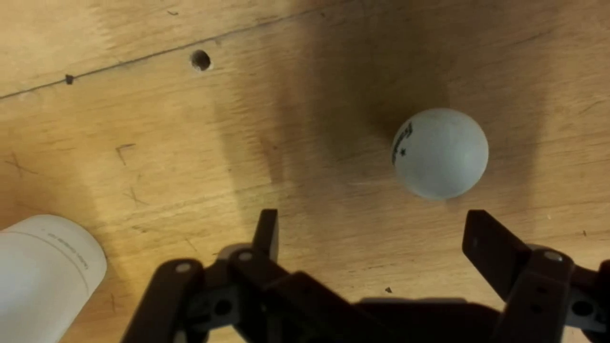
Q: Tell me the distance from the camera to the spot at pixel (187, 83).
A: 17.4 cm.
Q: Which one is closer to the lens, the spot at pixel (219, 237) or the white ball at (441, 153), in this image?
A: The white ball at (441, 153).
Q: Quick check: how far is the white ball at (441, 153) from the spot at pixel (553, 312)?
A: 6.7 cm.
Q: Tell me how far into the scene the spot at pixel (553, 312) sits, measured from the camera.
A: 8.4 cm.
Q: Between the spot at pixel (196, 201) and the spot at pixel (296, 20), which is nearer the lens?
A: The spot at pixel (296, 20).
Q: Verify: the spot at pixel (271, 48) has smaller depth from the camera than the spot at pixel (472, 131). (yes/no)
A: No.
